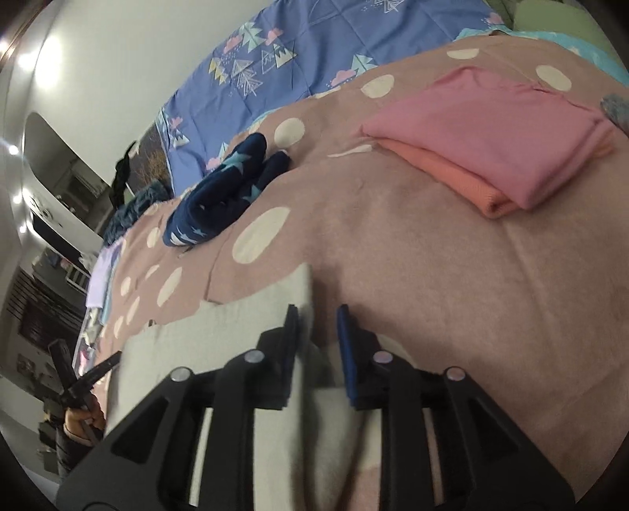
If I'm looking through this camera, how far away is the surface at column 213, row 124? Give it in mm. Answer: 836 millimeters.
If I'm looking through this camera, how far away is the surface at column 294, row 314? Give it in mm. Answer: 114 millimeters.
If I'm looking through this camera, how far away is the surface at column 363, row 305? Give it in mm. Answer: 123 millimeters.
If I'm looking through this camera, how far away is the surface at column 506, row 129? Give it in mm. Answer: 106 millimeters.
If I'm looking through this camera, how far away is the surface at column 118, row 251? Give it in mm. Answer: 721 millimeters.
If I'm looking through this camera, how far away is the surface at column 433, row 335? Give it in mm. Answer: 93 millimeters.
